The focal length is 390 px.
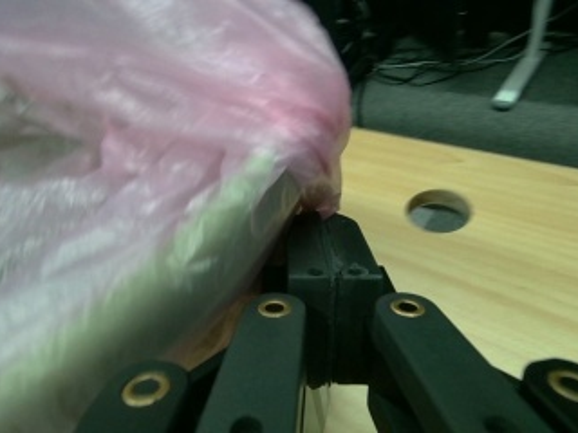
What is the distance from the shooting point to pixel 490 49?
1652 mm

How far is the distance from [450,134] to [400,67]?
0.553m

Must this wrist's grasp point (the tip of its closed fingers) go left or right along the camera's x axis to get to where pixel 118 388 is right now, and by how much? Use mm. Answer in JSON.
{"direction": "left", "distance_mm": 33}

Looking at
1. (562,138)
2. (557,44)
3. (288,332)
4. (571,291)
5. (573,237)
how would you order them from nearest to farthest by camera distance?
(288,332), (571,291), (573,237), (562,138), (557,44)

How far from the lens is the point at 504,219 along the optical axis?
29.5 centimetres

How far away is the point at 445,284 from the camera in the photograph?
0.876 feet

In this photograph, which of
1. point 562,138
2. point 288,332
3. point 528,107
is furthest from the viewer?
point 528,107

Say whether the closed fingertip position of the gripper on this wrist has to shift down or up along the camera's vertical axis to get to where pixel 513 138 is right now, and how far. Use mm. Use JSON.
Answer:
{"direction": "up", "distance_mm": 268}

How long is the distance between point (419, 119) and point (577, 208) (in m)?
1.264

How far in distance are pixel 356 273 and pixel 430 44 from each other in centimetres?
187.2

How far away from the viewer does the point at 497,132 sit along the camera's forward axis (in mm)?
1331

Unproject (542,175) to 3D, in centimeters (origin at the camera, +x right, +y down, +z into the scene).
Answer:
(20.5, -3.3, 31.7)

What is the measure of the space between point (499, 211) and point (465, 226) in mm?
30

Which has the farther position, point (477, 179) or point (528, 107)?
point (528, 107)

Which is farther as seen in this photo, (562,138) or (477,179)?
(562,138)

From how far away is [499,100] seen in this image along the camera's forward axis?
4.603 ft

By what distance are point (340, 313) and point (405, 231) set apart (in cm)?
23.7

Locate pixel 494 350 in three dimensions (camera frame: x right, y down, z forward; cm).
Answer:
(12.1, 7.9, 23.0)

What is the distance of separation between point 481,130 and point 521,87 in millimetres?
272

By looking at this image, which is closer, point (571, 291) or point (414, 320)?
point (414, 320)

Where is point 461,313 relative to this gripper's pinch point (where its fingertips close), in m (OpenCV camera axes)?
(0.102, 0.053, 0.138)

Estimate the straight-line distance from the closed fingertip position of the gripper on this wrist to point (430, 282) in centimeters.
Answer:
18.5

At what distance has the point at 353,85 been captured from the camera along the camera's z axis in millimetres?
1692

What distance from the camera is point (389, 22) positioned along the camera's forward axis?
1835 millimetres

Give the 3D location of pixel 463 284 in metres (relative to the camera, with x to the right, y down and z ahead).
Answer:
(0.117, 0.046, 0.264)

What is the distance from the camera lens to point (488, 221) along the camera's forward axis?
0.974ft

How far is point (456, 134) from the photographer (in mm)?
1365
